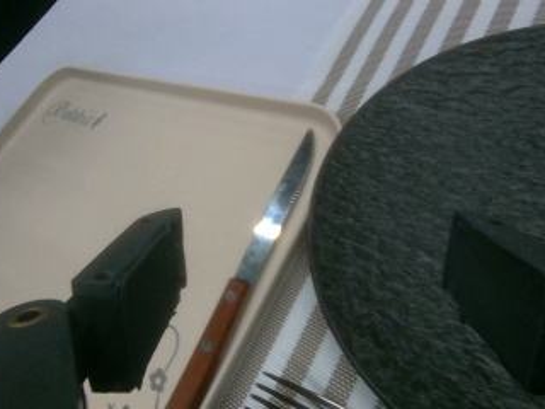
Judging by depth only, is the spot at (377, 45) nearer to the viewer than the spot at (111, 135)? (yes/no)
yes
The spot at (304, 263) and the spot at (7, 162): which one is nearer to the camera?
spot at (304, 263)
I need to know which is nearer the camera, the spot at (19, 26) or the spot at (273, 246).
spot at (273, 246)
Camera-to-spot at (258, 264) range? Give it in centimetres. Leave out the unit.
20.8
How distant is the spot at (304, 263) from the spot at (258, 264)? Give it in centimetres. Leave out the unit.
2.6
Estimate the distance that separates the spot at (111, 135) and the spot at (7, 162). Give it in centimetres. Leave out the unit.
13.8
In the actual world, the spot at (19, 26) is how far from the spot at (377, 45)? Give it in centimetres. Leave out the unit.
56.7
